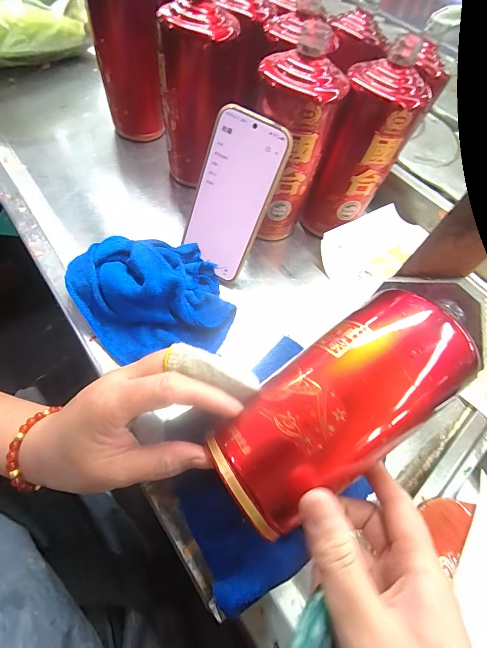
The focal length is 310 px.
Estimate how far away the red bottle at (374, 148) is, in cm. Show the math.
Edge pixels: (378, 60), (320, 238)
True span across the view ≈ 20.6 cm
Apparent span = √((378 − 320)² + (238 − 60)²) = 187 px
Distance = focal length × true span ÷ apparent span = 310 × 20.6 ÷ 187 = 34.1 cm
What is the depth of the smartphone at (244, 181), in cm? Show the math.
Edge pixels: (261, 115), (205, 260)
True span across the view ≈ 15.7 cm
Apparent span = √((261 − 205)² + (260 − 115)²) = 155 px
Distance = focal length × true span ÷ apparent span = 310 × 15.7 ÷ 155 = 31.4 cm
